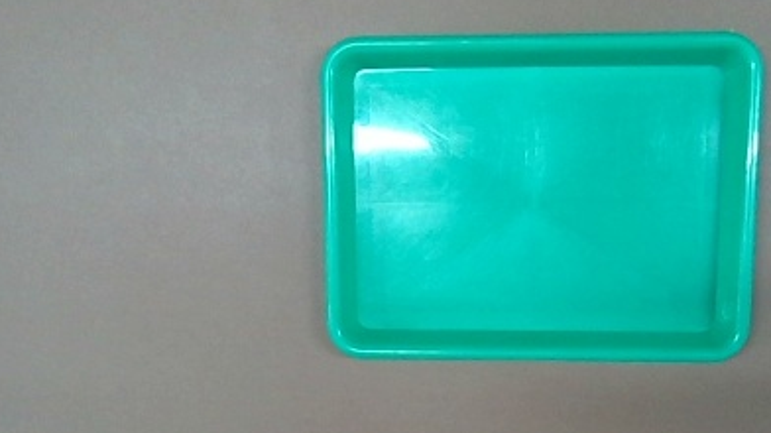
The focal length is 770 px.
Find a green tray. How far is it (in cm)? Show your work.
Location: (402, 136)
Endpoints: (327, 196), (756, 196)
Size in pixels = 756 - 327 = 429 px
Real size ≈ 33.7 cm
Distance = focal length × real size / size in pixels = 770 × 33.7 / 429 = 60.5 cm
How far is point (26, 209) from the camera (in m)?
0.648
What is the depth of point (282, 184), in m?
0.633
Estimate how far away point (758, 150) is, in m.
0.584
